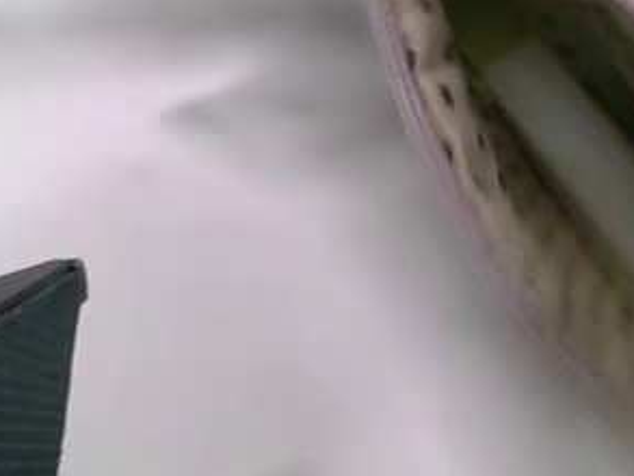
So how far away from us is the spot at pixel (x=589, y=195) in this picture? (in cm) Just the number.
15.5

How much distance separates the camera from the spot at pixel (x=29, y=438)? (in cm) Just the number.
8.1

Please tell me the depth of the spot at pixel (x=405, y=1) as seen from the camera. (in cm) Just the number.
14.3

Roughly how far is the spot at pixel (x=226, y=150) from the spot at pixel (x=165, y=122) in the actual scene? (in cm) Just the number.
1.6

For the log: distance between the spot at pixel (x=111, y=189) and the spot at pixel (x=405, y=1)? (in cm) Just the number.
7.7

